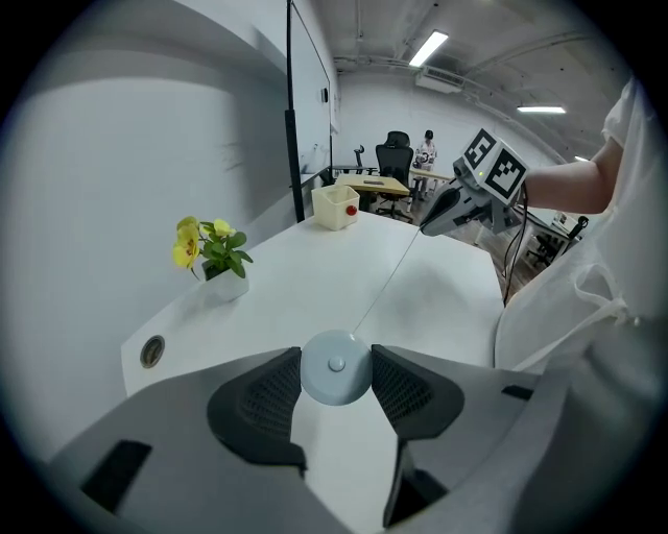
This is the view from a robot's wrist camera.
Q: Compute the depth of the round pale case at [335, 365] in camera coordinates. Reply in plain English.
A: About 3.5 inches.
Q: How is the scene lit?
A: It is brightly lit, with long white lights visible on the ceiling.
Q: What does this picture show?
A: A wide-angle view over a gripper holding a round pale object above a white table, with a potted plant, a cream box and a person's arm by a second gripper, in an office-like room.
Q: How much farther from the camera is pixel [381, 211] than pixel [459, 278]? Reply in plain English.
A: The gap is 89.6 inches.
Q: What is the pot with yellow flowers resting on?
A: It is resting on the white table.
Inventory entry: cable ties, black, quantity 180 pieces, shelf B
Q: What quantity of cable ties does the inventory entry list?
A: The entry lists 180 pieces.
